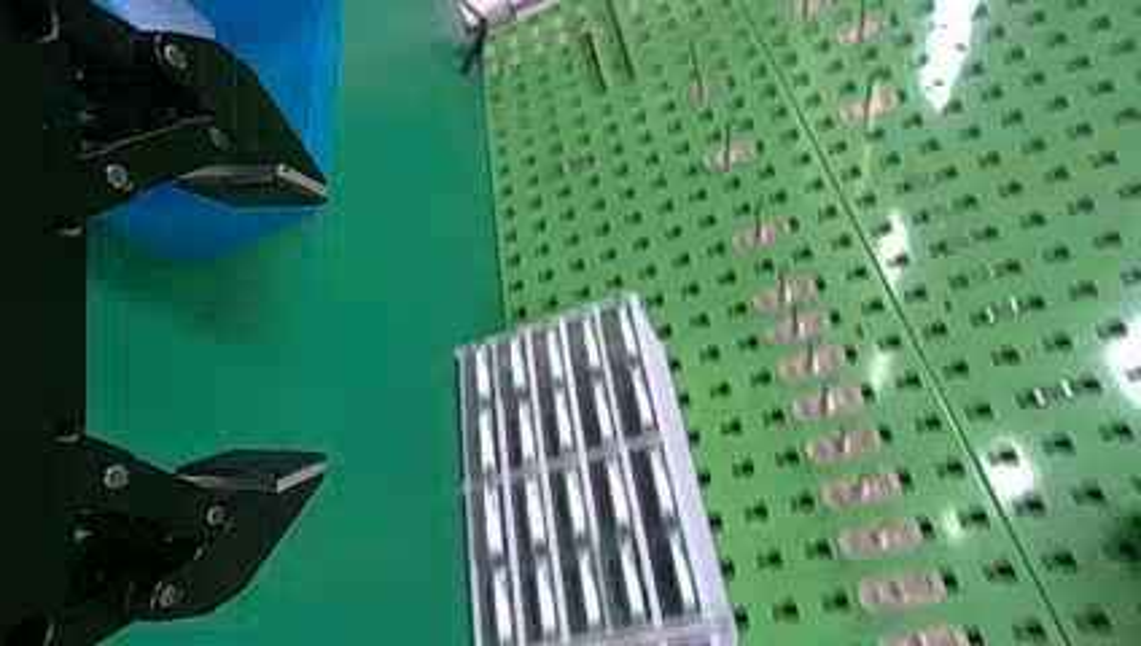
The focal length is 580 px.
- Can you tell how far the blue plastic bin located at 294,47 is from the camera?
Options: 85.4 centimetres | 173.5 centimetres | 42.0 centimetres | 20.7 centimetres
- 42.0 centimetres
